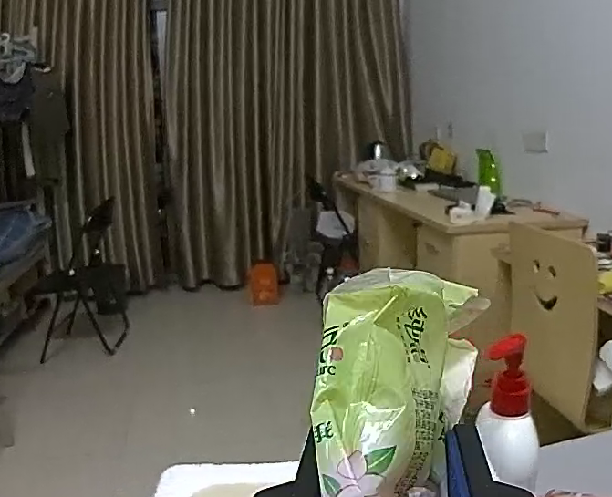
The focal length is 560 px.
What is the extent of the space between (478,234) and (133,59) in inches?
104.72

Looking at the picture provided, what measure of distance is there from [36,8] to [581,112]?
333.4 cm

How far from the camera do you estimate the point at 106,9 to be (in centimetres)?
332.0

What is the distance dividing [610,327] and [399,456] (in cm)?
111.5

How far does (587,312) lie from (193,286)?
119.44 inches

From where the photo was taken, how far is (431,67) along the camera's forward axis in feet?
10.794

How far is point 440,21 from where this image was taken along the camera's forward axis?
122.40 inches

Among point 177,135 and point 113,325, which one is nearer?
point 113,325

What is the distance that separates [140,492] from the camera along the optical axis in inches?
63.39

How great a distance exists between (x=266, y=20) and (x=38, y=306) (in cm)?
233.9

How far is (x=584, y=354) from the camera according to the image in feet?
3.492

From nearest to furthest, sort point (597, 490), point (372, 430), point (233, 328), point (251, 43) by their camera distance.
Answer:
1. point (372, 430)
2. point (597, 490)
3. point (233, 328)
4. point (251, 43)

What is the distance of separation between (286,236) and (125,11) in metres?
1.860

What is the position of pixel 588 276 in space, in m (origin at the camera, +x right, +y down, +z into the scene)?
(0.563, 0.051, 1.025)

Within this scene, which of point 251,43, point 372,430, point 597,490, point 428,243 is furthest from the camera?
point 251,43

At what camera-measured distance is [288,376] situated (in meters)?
2.391

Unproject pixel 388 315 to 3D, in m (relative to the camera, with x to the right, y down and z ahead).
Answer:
(0.016, 0.013, 0.109)

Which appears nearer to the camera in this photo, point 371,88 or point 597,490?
point 597,490

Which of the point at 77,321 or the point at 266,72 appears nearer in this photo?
the point at 77,321

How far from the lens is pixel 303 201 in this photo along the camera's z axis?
360.1 cm

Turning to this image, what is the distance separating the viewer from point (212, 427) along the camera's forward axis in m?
2.007

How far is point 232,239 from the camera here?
3.698m

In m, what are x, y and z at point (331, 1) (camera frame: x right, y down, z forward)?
(0.126, -1.671, 3.546)
